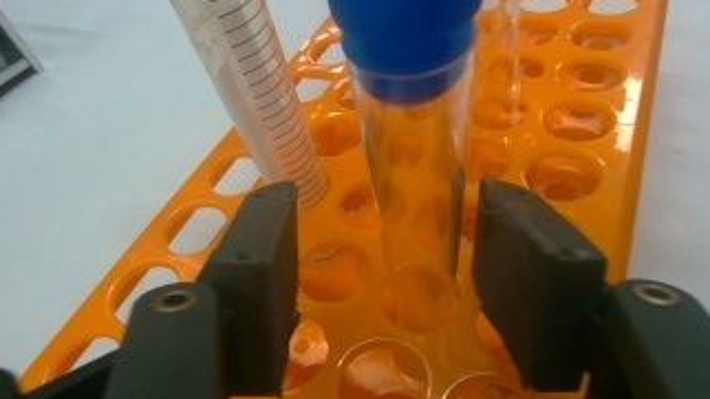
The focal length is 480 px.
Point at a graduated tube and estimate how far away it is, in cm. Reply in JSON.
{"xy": [250, 82], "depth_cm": 9.9}
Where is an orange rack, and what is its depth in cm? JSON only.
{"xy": [567, 126], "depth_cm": 13.8}
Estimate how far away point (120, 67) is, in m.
0.314
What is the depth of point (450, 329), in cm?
10.1
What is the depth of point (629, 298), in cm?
6.6
